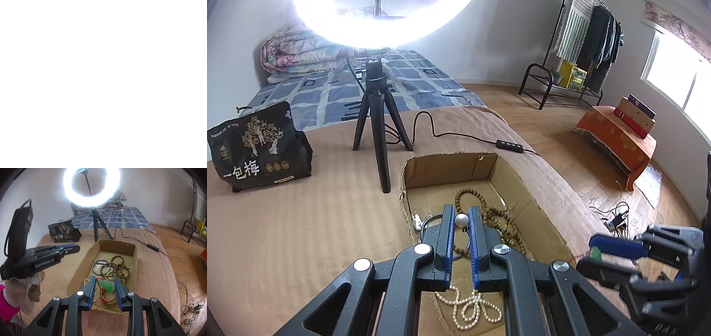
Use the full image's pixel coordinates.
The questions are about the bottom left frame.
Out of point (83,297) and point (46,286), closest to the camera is point (83,297).
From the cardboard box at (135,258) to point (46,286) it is 0.39 meters.
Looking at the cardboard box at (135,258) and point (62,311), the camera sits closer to point (62,311).
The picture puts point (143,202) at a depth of 1.12 meters.
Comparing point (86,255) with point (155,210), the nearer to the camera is point (86,255).
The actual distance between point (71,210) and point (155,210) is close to 1.56 meters.
